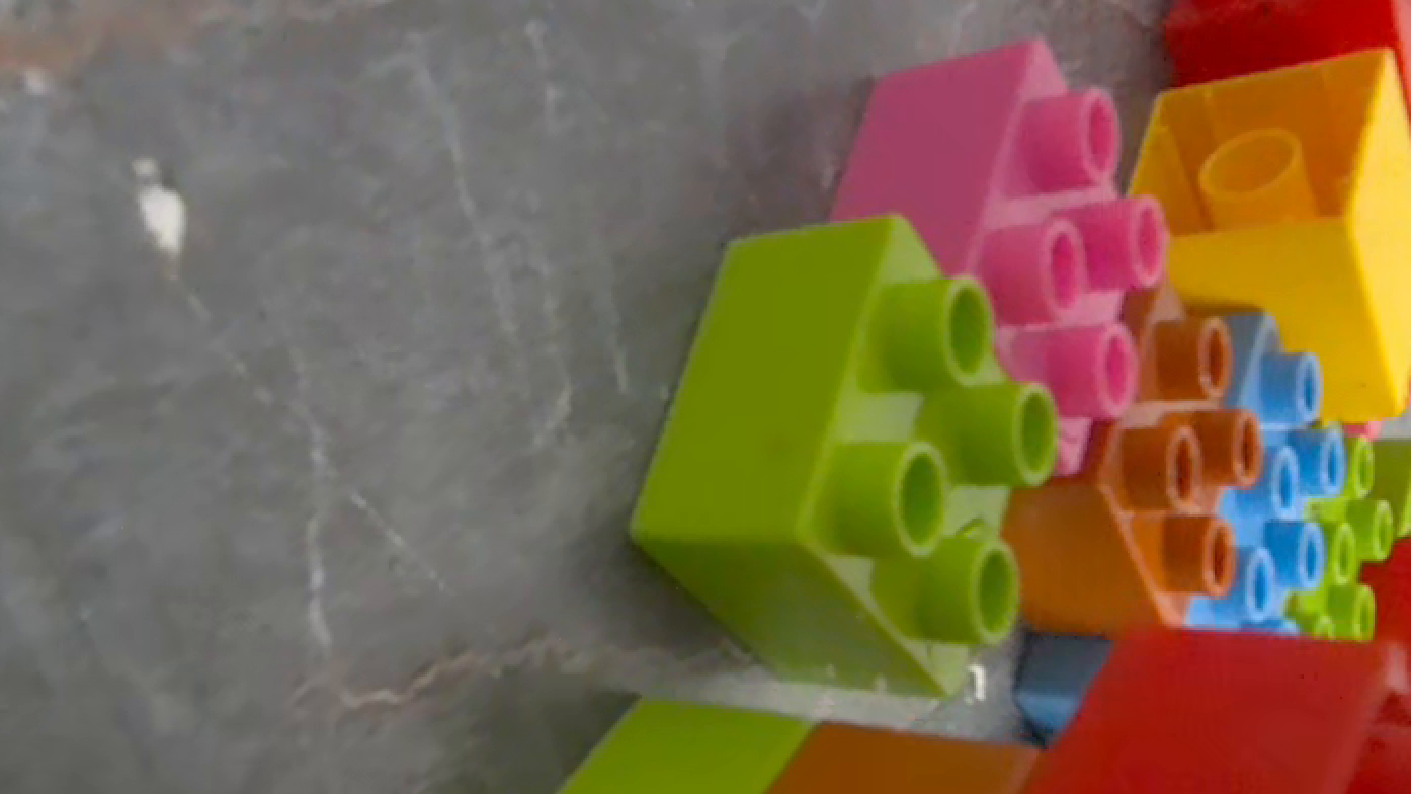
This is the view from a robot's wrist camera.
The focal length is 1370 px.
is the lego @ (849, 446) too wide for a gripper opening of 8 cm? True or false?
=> False
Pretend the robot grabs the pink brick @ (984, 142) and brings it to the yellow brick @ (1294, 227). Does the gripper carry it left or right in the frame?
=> right
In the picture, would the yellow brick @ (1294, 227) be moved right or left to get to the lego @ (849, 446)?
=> left
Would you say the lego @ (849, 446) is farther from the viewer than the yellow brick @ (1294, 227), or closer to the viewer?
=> closer
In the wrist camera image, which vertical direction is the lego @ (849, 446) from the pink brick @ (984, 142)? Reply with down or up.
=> down
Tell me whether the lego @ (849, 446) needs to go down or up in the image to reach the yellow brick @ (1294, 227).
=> up
